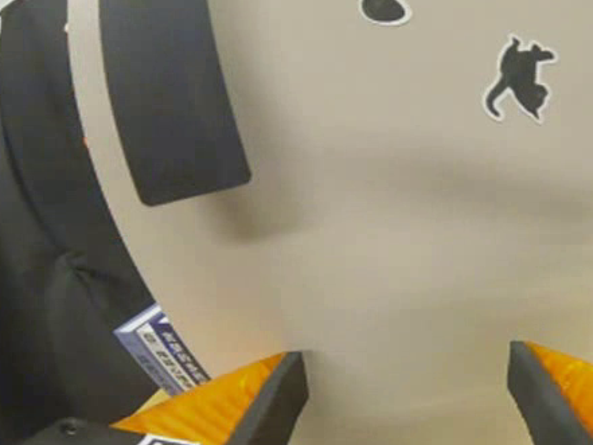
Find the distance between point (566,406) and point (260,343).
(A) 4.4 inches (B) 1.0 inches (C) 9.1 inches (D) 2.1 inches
(A)
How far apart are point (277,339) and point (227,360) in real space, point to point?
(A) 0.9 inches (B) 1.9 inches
(A)
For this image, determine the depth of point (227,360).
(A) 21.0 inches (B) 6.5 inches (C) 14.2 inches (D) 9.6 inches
(B)
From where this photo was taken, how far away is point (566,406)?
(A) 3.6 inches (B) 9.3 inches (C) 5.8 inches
(A)
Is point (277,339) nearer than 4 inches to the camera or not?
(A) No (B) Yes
(A)
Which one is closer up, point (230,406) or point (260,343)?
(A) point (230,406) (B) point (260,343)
(A)
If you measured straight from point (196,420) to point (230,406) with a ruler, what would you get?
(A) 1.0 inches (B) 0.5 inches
(B)
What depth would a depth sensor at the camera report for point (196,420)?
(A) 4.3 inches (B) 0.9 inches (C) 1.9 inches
(A)
